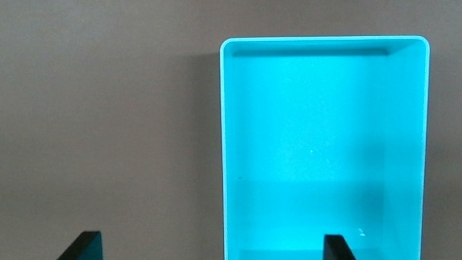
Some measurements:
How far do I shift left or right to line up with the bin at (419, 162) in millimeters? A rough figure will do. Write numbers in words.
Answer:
Two hundred twenty-eight millimetres right.
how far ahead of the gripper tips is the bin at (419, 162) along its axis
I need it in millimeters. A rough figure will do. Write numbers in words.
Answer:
Two hundred eighty-two millimetres.
